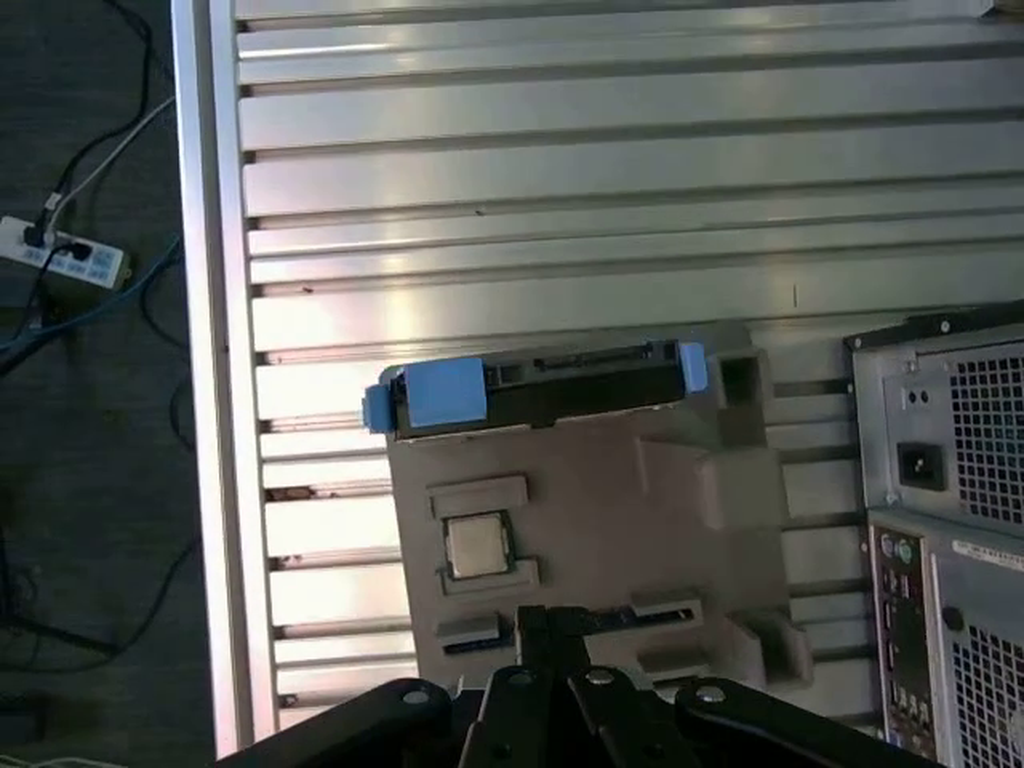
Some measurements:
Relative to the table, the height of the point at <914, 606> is 4.7 centimeters.
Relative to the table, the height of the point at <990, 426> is 9.0 centimeters.
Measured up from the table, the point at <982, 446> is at 7.9 centimeters.
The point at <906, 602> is 3.9 centimeters above the table.
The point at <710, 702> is 26.6 centimeters above the table.
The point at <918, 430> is 4.0 centimeters above the table.
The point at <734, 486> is 14.6 centimeters above the table.
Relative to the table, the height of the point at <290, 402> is 0.0 centimeters.
